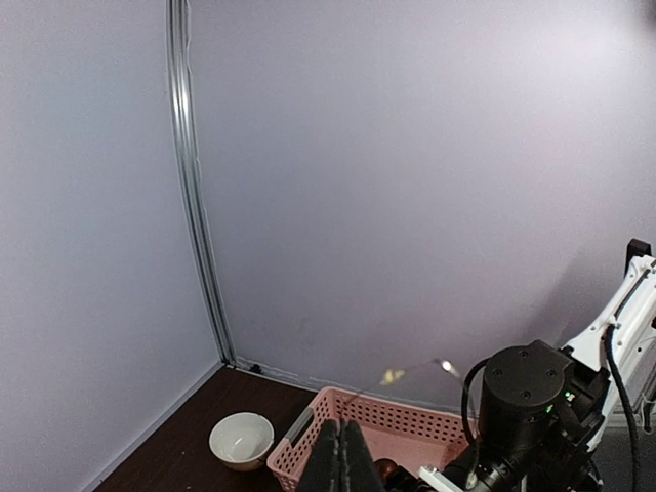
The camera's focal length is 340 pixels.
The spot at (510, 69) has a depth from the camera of 428 millimeters.
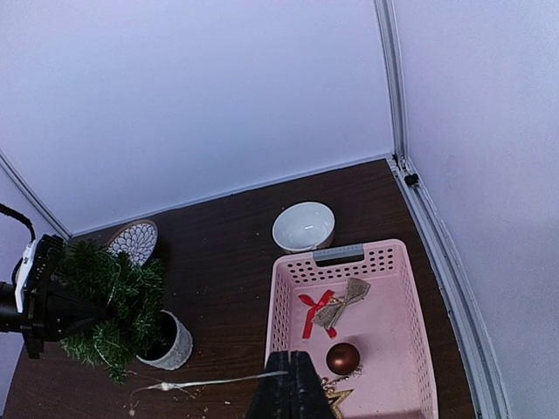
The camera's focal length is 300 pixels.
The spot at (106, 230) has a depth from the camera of 873 millimeters.
